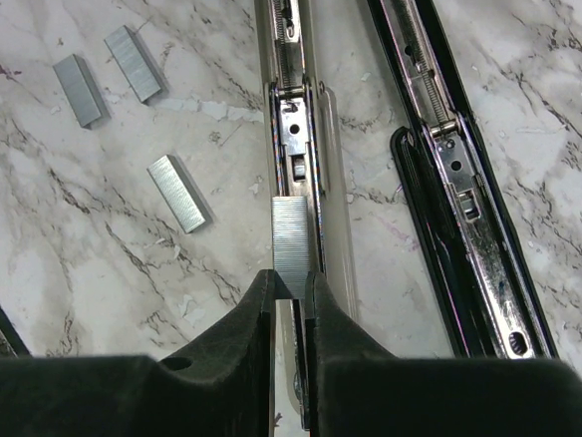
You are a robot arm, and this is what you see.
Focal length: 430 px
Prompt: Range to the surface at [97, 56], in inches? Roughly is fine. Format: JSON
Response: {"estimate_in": 9}

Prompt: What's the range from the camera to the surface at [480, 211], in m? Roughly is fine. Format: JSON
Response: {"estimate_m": 0.16}

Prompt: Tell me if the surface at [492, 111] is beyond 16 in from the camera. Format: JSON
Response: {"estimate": false}

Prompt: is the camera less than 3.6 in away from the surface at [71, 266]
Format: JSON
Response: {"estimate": false}

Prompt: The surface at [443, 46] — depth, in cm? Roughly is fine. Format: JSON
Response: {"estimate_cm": 16}

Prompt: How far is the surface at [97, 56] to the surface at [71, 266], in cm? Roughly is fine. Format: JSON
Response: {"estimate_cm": 11}

